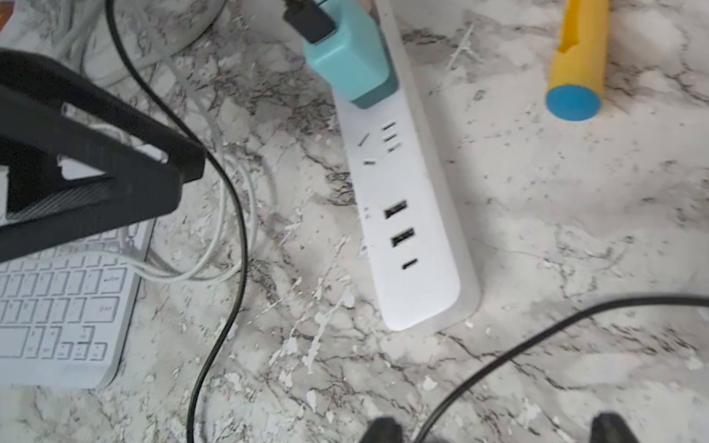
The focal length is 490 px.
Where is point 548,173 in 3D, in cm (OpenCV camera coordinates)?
(9.5, -2.1, 22.2)

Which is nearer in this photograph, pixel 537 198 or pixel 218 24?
pixel 537 198

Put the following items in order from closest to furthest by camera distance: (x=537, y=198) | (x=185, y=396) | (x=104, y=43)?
1. (x=537, y=198)
2. (x=185, y=396)
3. (x=104, y=43)

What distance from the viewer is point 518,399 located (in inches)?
8.21

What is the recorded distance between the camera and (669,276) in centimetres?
18.1

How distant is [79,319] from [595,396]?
0.330 metres

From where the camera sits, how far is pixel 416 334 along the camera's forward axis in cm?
23.2

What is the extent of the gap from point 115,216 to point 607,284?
188 mm

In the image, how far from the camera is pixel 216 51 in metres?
0.395

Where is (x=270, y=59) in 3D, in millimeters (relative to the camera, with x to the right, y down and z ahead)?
(-54, -107, 358)

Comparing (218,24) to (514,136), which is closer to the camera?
(514,136)

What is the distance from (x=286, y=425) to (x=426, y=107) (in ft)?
0.563

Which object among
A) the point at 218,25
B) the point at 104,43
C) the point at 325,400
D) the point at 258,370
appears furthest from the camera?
the point at 104,43

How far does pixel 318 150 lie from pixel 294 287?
7.7 centimetres

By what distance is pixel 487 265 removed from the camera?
23.1cm

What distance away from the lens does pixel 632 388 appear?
0.182 m

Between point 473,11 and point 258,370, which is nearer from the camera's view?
point 473,11

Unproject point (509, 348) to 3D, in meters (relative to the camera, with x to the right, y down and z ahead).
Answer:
(0.071, 0.054, 0.216)

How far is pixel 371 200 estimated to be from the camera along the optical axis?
0.247 m

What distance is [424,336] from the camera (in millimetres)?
242

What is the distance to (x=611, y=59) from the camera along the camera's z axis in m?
0.215

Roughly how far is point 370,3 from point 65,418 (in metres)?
0.303
